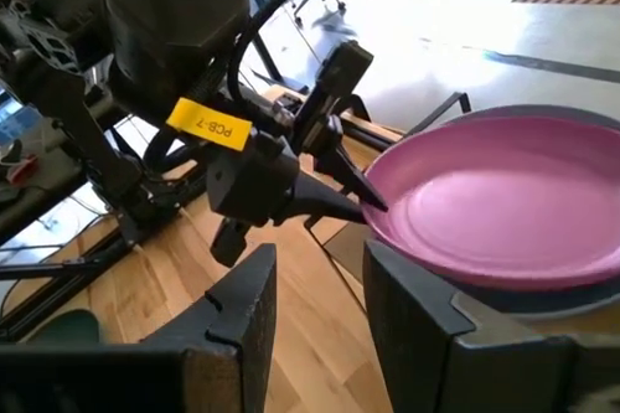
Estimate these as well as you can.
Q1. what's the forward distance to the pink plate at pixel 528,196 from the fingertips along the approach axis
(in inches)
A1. About 7.4 in.

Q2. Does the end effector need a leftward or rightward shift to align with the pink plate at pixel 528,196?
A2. Right.

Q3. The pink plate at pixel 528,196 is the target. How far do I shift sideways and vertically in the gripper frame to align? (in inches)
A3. Right 7.0 in and down 2.2 in.

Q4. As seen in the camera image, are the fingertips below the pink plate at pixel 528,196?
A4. Yes.

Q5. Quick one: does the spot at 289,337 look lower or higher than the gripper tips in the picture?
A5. Lower.

